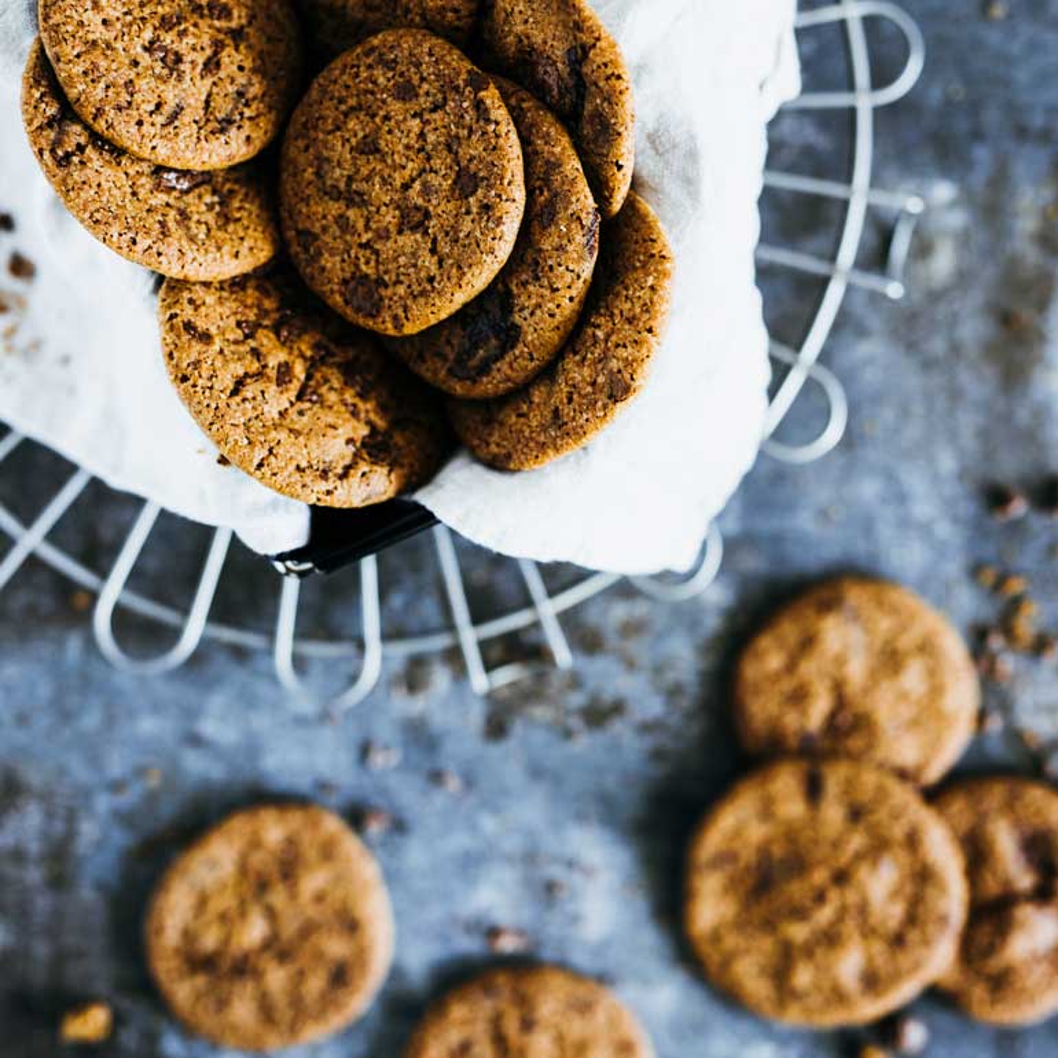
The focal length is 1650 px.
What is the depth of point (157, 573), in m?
0.436
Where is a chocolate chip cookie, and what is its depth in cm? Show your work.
Location: (526, 279)
Edge pixels: (471, 397), (570, 142)
Span in pixels = √((570 - 471)² + (397 - 142)²) = 274 px
Real span ≈ 5.3 cm
Distance = focal length · real span / span in pixels = 1650 · 5.3 / 274 = 31.9 cm
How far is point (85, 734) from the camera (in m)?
0.439
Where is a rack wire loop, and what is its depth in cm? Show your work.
Location: (193, 613)
Edge pixels: (125, 671), (216, 529)
Span in pixels = √((216 - 125)² + (671 - 529)²) = 169 px
Real span ≈ 4.4 cm
Distance = focal length · real span / span in pixels = 1650 · 4.4 / 169 = 43.0 cm
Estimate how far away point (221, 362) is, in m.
0.328
